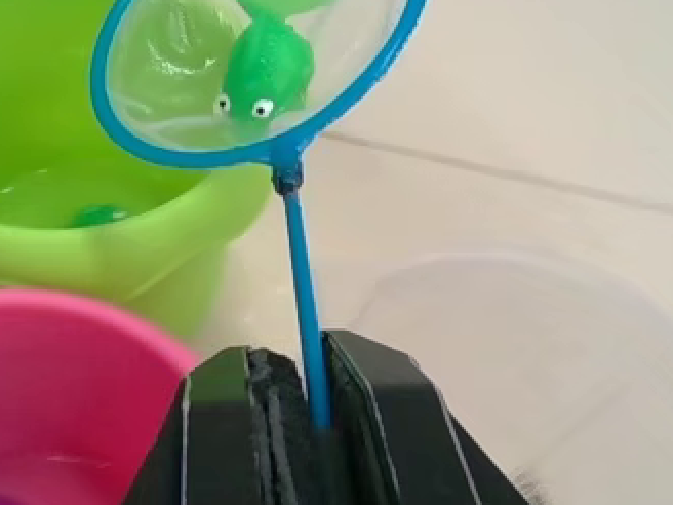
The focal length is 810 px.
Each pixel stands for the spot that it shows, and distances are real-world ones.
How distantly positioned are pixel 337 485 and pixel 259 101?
11.8cm

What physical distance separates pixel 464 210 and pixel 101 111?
0.186 meters

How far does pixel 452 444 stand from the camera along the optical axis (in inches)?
2.71

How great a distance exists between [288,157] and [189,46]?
1.80 inches

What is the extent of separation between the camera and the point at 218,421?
0.230 feet

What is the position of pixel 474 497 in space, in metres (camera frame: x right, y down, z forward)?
(0.011, 0.020, 0.065)

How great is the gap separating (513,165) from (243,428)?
30.5 centimetres

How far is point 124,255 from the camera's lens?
0.187m

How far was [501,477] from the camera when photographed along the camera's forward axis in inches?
2.67

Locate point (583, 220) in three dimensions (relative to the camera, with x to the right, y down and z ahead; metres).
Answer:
(0.101, -0.013, 0.346)

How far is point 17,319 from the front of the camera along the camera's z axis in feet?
0.555

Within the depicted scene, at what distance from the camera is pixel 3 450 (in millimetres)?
200

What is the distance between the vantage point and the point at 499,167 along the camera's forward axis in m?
0.355

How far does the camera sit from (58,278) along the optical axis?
187mm

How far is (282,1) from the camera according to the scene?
184 millimetres

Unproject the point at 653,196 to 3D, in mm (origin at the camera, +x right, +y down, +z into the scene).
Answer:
(137, -24, 367)
